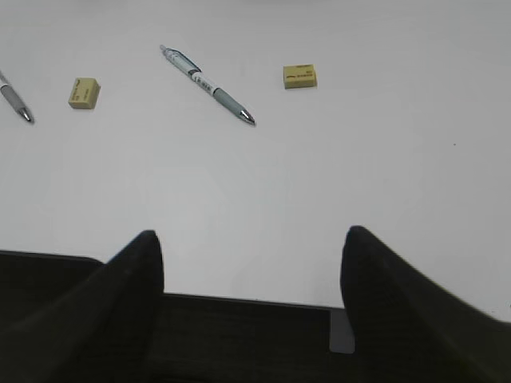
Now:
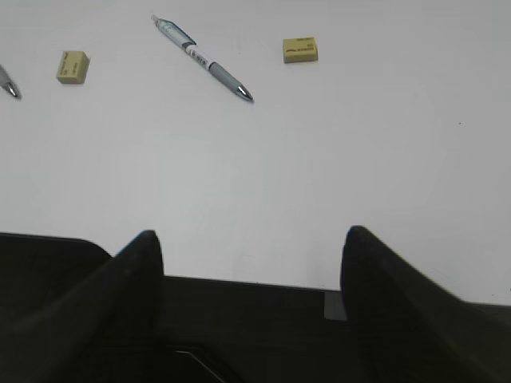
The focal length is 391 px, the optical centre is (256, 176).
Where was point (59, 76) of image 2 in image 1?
[71, 102]
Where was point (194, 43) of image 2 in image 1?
[199, 70]
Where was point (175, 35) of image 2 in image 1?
[181, 63]
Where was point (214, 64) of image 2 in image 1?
[218, 89]
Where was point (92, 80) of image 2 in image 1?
[102, 106]
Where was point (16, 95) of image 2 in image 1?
[30, 119]
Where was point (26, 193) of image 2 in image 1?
[35, 212]
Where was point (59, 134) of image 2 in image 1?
[68, 156]
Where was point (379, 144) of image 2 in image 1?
[377, 165]
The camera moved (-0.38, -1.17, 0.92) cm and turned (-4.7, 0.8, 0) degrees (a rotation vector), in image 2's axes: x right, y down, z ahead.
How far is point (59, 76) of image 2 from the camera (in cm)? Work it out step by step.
Match in image 1: (71, 102)
Lens distortion: small
With the camera's turn undone = (71, 102) rotated by (4.7, -0.8, 0) degrees = (61, 68)
Disparity in y = 68 - 76 = -8 px, too small to triangulate
Estimated depth: about 38.3 cm
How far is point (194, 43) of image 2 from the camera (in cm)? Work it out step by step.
Match in image 1: (199, 70)
Lens distortion: small
With the camera's turn undone = (199, 70) rotated by (4.7, -0.8, 0) degrees = (192, 34)
Disparity in y = 34 - 43 = -9 px, too small to triangulate
Estimated depth: about 39.7 cm
